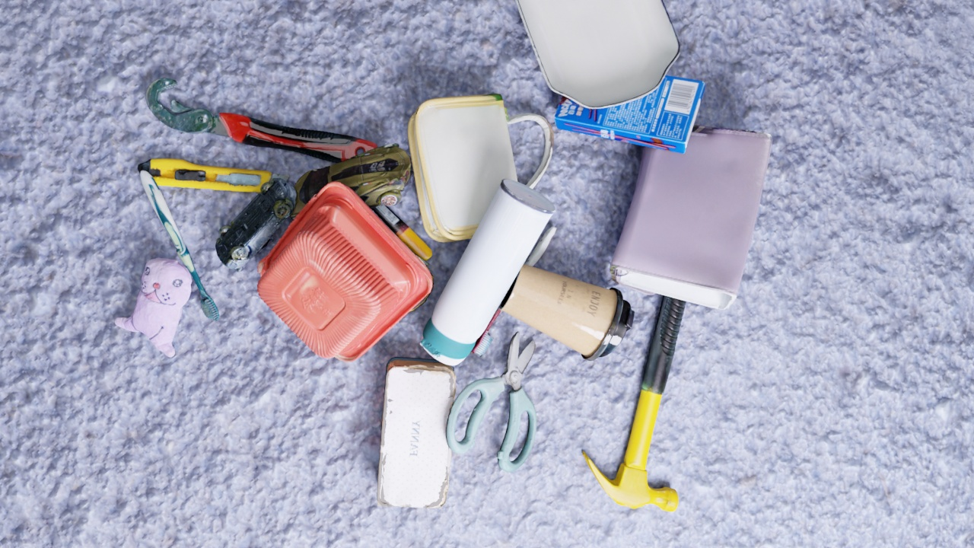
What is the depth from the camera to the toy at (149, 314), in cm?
80.3
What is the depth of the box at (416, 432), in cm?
83.1
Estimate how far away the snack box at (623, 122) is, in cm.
82.2
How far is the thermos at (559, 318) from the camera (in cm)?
82.5
